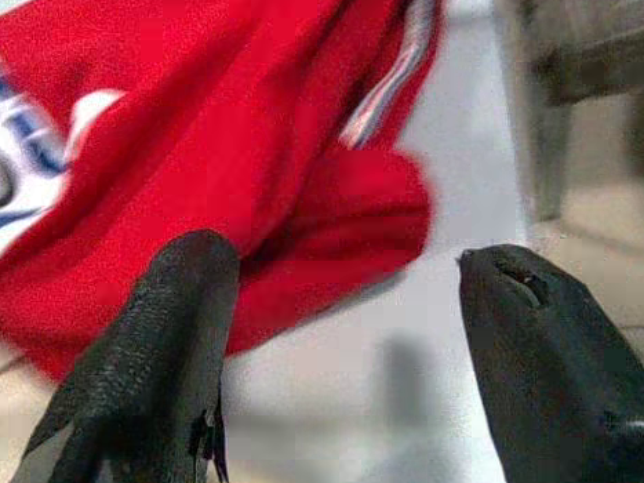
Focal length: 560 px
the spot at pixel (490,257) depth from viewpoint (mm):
94
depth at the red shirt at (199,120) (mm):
162
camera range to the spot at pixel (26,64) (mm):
212
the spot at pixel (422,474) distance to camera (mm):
159
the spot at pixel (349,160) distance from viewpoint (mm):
170
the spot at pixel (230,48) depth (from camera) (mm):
167
